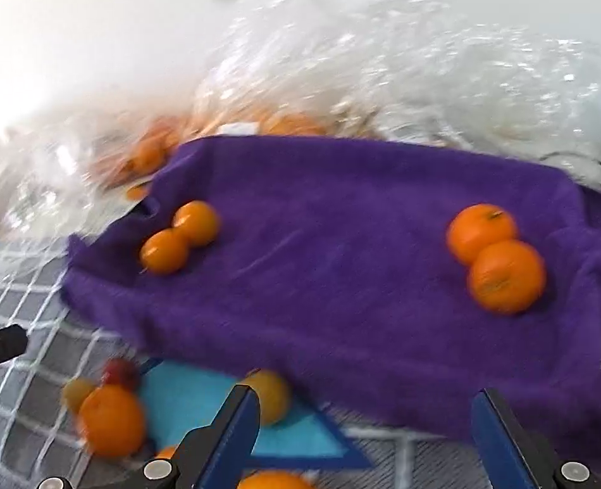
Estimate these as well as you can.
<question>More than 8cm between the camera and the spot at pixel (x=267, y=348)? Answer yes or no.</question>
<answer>Yes.</answer>
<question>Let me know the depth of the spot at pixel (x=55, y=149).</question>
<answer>39.9cm.</answer>
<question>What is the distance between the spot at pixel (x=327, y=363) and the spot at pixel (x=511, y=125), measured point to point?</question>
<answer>31.5cm.</answer>
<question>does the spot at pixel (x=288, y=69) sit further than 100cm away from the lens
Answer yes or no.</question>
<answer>No.</answer>
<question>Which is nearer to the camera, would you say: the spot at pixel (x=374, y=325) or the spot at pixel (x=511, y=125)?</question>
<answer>The spot at pixel (x=374, y=325).</answer>
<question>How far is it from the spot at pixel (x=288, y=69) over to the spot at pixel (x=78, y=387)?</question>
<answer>35.7cm.</answer>
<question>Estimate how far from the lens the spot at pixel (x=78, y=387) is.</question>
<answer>19.2cm.</answer>
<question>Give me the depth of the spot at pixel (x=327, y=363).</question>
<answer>16.6cm.</answer>
